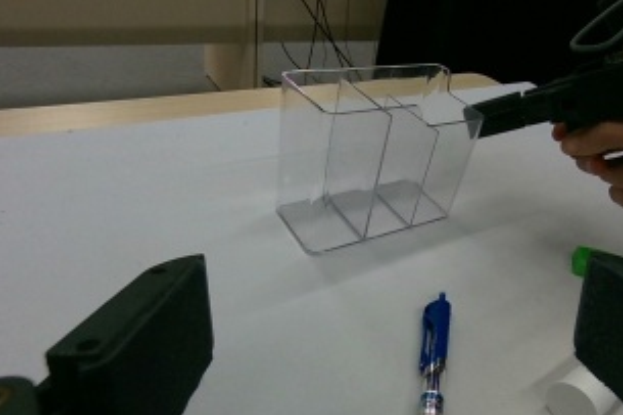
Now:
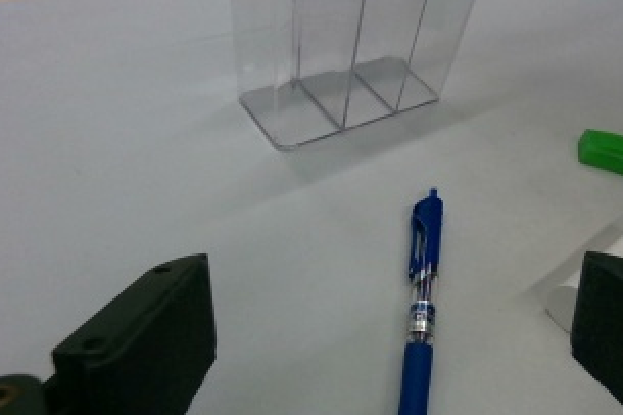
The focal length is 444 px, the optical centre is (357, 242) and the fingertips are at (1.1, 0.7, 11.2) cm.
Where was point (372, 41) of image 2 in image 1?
[392, 167]
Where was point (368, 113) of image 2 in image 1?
[387, 226]
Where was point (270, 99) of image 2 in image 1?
[304, 211]
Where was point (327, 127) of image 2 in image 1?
[351, 237]
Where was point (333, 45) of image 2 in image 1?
[360, 169]
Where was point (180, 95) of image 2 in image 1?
[227, 204]
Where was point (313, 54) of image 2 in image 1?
[343, 175]
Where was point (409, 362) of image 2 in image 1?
out of view
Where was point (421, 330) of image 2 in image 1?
out of view
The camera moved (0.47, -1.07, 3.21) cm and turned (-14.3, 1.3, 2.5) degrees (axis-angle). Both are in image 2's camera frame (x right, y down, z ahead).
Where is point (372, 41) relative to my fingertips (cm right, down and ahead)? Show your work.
Same point in image 1: (392, 167)
Lens distortion: small
Without the rotation = (392, 167) rotated by (14.3, -1.3, -2.5) degrees = (378, 44)
Parallax in x = 378 - 372 = 6 px, too small to triangulate
Depth by eye ≈ 22.8 cm
Right of the camera = (x - centre x) · depth / focal length = (372 - 357) · 22.8 / 444 = 0.8 cm
Down from the camera = (y - centre y) · depth / focal length = (41 - 242) · 22.8 / 444 = -10.3 cm
From the fingertips = (right, down, depth) - fingertips = (0.8, -10.3, 22.8) - (1.1, 0.7, 11.2) = (-0.3, -11.0, 11.6) cm
Between the fingers? no
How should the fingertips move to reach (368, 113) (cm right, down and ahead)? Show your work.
Same point in image 1: (387, 226)
Lens distortion: small
Without the rotation = (387, 226) rotated by (14.3, -1.3, -2.5) degrees = (375, 111)
Parallax in x = 375 - 368 = 7 px, too small to triangulate
Depth by eye ≈ 27.1 cm
Right of the camera = (x - centre x) · depth / focal length = (368 - 357) · 27.1 / 444 = 0.7 cm
Down from the camera = (y - centre y) · depth / focal length = (113 - 242) · 27.1 / 444 = -7.9 cm
From the fingertips = (right, down, depth) - fingertips = (0.7, -7.9, 27.1) - (1.1, 0.7, 11.2) = (-0.4, -8.6, 15.9) cm
Between the fingers? no
